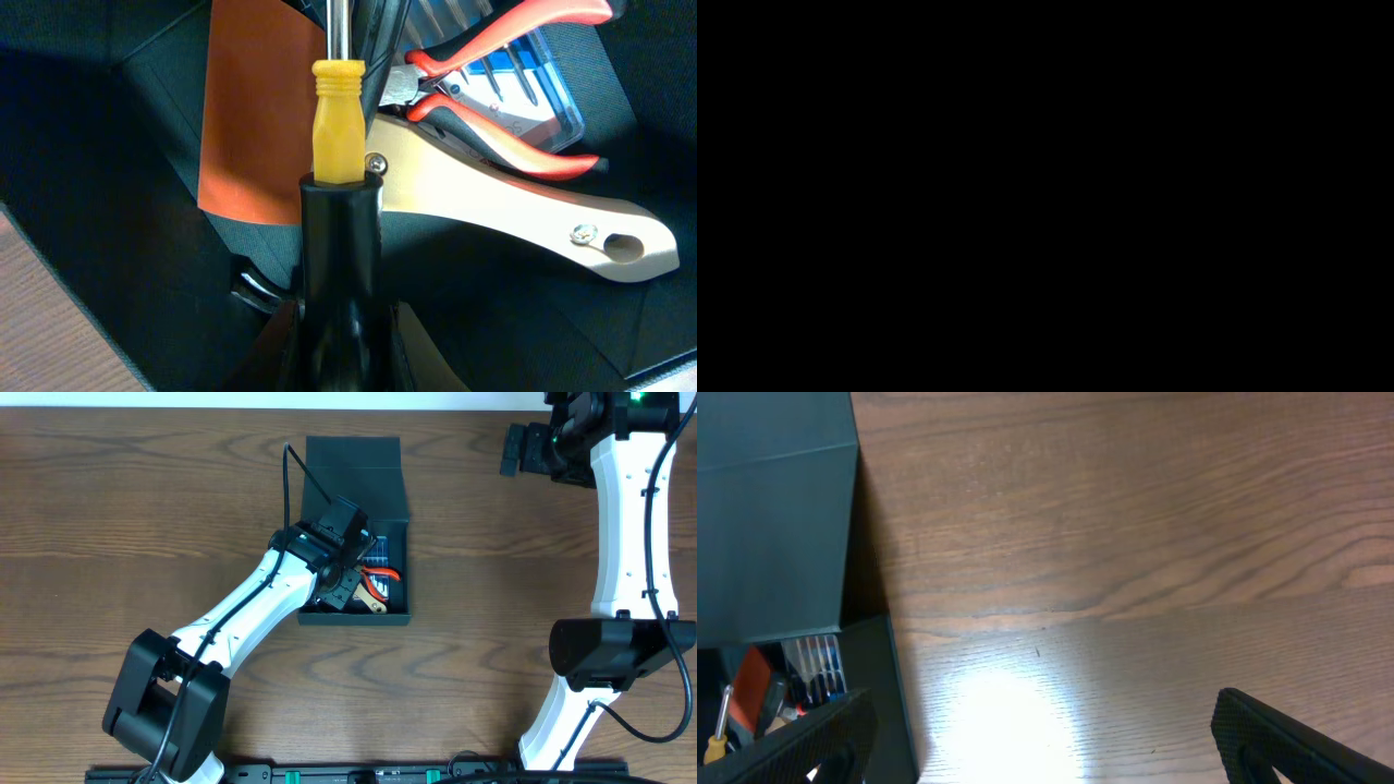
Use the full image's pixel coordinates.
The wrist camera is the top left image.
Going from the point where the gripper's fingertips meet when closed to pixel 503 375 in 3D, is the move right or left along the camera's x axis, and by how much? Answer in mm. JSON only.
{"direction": "right", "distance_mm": 53}

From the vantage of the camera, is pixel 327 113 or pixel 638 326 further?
pixel 638 326

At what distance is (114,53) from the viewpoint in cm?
14.6

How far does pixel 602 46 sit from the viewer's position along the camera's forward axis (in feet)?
0.484

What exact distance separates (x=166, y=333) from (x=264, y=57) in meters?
0.101

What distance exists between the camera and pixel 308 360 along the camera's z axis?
3.14 inches

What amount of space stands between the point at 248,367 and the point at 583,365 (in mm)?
102

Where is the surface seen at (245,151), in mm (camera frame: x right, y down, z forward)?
(-43, -18, 146)

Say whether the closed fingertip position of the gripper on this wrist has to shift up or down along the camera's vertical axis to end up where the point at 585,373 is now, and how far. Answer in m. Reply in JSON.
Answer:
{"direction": "down", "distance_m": 0.019}

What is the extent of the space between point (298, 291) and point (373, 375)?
0.328 ft

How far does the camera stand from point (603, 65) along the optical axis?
0.490ft

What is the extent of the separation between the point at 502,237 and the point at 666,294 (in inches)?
2.46

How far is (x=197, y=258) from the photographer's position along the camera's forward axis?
0.483 feet

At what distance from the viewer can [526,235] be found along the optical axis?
0.406 feet

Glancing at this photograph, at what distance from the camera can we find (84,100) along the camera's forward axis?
13.2cm

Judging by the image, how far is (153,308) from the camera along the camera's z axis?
115mm

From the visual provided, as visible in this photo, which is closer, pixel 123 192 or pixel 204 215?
pixel 123 192

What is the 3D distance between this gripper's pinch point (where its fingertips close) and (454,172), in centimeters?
6.2

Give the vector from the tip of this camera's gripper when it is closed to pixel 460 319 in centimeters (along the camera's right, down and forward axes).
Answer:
(5.1, 2.2, 6.6)

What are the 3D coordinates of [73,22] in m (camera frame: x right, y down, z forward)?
(-0.097, -0.061, 0.122)

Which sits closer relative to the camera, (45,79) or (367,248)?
(367,248)

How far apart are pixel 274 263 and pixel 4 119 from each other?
0.358ft

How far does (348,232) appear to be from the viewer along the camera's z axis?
0.070m

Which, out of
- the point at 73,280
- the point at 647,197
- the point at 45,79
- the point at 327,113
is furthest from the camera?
the point at 647,197

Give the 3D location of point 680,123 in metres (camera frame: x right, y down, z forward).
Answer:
(0.125, -0.028, 0.133)

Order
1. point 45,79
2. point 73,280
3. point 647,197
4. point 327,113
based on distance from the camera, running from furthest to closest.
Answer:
point 647,197 > point 45,79 > point 73,280 > point 327,113

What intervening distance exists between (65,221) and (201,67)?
0.084 metres
